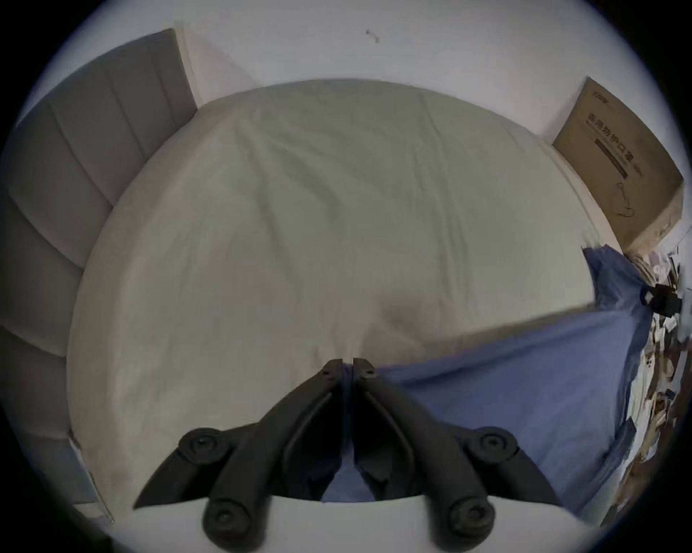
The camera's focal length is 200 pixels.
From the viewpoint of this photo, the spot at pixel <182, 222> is 186 millimetres away.
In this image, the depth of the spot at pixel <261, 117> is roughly 296 millimetres.
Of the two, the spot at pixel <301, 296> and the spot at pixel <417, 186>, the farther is the spot at pixel <417, 186>.
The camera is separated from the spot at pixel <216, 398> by 119 millimetres.
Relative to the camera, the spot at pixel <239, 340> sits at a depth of 139 millimetres.
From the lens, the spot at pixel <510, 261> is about 177 millimetres away.
